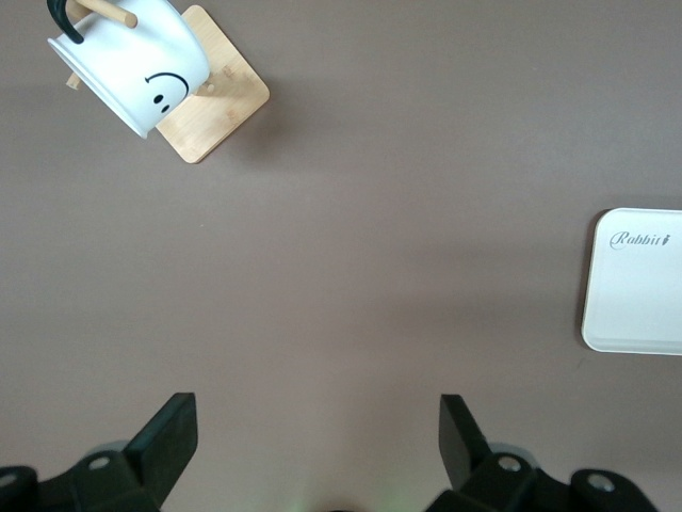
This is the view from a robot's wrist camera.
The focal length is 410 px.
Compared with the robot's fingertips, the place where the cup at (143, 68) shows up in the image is higher.
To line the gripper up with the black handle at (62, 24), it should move 184 mm to the left and 214 mm up.
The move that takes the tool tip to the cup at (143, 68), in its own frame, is 145 mm to the left, 196 mm up and 169 mm forward.
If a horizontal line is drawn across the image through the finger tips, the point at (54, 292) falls above it.
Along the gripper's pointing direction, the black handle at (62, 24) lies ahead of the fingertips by 137 mm.
